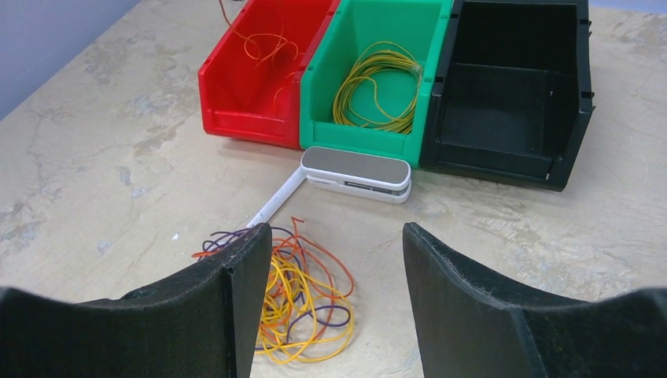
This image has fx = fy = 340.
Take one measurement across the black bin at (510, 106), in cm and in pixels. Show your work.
Physical span ≈ 12.0 cm
Edge pixels: (437, 73), (592, 99)
Span in the image = √((592 − 437)² + (99 − 73)²) = 157 px
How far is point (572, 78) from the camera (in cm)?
28.6
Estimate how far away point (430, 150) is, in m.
0.305
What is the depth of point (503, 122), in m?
0.356
